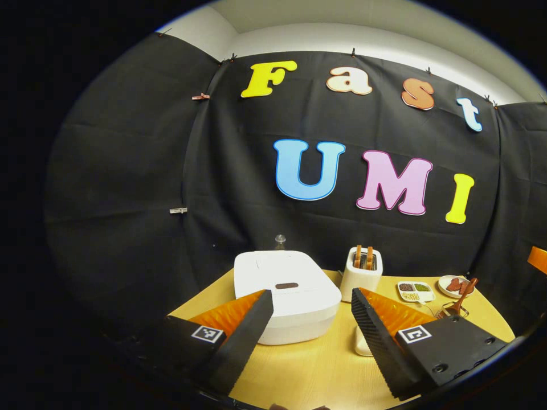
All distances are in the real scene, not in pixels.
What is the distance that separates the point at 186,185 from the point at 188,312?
2.371ft

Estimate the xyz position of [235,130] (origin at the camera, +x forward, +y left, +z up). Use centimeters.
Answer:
(88.9, 21.9, 44.5)

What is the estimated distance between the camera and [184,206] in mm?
940

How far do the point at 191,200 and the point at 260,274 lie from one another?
69.7 centimetres

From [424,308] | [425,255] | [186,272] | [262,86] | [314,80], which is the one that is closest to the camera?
[424,308]

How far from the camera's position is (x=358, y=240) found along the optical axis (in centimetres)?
75.0

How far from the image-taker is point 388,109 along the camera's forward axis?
0.642m

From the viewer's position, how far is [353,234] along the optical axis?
2.478 feet

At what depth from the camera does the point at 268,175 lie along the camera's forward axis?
86.8 centimetres

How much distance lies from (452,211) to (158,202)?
4.841ft

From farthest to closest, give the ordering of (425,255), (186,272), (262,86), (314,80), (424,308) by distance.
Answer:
(186,272), (262,86), (314,80), (425,255), (424,308)

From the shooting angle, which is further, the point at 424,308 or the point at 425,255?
the point at 425,255

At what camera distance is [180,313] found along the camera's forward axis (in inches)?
16.85

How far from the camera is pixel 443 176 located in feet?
1.888

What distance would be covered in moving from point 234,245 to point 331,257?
0.516m

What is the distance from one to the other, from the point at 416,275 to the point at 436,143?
786mm

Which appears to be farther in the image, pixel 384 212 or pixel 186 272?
pixel 186 272

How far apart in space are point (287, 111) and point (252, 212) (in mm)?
600

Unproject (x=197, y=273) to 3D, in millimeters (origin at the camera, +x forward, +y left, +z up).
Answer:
(963, 478, -454)

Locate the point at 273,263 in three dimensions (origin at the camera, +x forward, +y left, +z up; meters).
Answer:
(0.500, 0.004, -0.189)

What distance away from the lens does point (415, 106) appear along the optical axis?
1.904ft

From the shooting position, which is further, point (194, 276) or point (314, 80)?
point (194, 276)

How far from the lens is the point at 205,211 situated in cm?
95.2
